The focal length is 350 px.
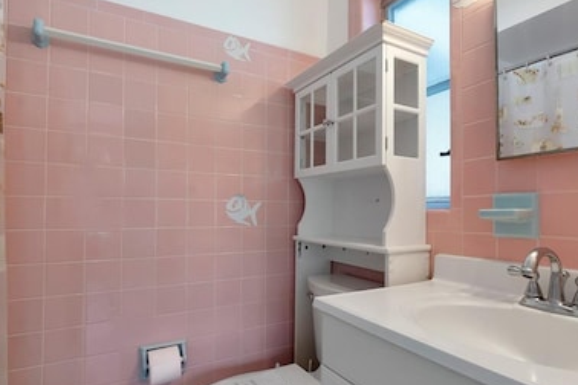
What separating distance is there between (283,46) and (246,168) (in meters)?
0.62

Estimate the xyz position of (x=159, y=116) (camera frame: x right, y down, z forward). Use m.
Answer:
(-0.49, -0.30, 1.44)

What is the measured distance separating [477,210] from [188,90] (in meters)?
1.18

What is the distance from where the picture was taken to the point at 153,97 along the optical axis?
143 cm

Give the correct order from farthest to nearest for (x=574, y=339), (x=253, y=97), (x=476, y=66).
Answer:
(x=253, y=97)
(x=476, y=66)
(x=574, y=339)

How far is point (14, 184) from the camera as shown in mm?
1247

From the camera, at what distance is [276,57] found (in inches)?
65.6

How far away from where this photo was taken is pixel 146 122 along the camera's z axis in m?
1.42

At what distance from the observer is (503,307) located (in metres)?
0.83

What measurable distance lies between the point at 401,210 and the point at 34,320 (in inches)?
50.5

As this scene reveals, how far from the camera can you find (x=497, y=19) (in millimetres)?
987

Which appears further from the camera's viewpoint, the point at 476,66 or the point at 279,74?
the point at 279,74

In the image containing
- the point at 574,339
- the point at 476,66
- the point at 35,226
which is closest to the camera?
the point at 574,339

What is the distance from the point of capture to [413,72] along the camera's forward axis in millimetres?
1223

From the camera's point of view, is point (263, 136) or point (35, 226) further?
point (263, 136)

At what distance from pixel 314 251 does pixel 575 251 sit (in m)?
1.04

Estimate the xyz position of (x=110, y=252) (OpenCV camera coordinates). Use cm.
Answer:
(-64, 22, 136)

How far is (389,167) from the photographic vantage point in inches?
45.9

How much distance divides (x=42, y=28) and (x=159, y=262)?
88cm

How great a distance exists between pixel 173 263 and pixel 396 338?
40.3 inches

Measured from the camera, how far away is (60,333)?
1.29m

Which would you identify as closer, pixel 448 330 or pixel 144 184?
pixel 448 330

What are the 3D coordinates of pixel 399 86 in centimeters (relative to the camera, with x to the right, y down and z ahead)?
(40, -37, 121)
